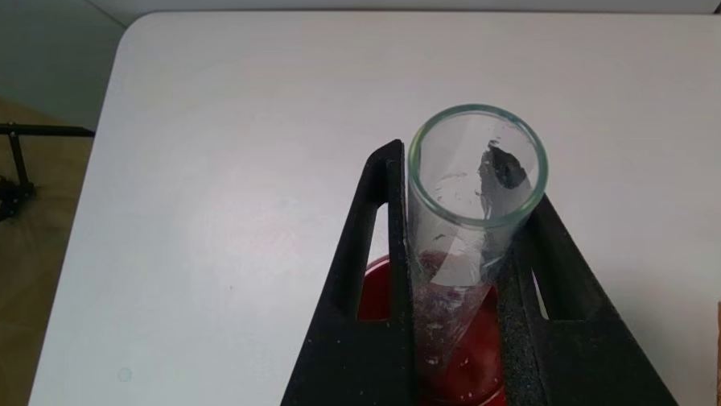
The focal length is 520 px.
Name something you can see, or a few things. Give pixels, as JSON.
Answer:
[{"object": "emptied test tube", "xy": [466, 215]}]

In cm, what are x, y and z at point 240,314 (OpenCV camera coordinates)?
(-7.2, 6.7, 32.2)

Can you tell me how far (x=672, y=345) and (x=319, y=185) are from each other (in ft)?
0.70

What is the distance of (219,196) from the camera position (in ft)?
1.12

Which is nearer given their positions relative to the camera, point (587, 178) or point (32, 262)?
point (587, 178)

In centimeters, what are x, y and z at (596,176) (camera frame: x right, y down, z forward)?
(13.1, -1.5, 27.8)

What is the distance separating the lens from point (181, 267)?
34.0 cm

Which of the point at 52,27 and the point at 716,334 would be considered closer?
the point at 716,334

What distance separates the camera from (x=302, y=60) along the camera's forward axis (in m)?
0.34

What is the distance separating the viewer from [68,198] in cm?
137.2

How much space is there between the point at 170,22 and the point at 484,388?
1.060 feet

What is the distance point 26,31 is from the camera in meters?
0.47

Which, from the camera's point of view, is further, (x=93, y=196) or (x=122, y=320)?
(x=93, y=196)

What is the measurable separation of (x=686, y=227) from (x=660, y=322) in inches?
2.03

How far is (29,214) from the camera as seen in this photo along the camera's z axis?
54.85 inches

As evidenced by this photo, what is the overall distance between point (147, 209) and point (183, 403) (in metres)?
0.12

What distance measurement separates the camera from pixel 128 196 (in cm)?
36.1

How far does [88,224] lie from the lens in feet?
1.20
